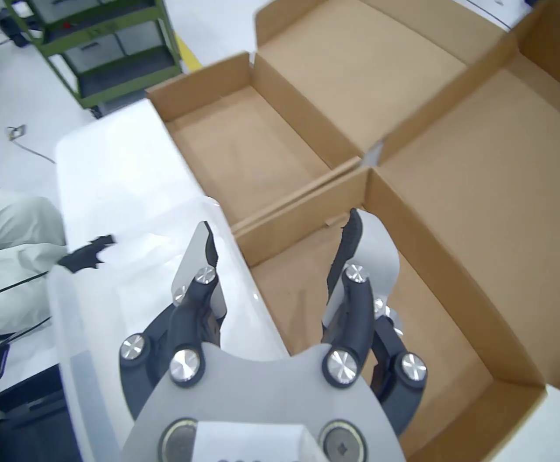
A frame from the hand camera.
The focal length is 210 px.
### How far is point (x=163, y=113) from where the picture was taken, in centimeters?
38.9 centimeters

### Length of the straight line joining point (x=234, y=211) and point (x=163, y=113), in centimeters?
24.7 centimeters

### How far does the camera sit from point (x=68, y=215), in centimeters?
34.0 centimeters

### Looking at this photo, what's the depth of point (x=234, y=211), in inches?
13.0 inches

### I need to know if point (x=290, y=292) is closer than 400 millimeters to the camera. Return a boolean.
true

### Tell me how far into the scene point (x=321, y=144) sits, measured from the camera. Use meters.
0.343 meters

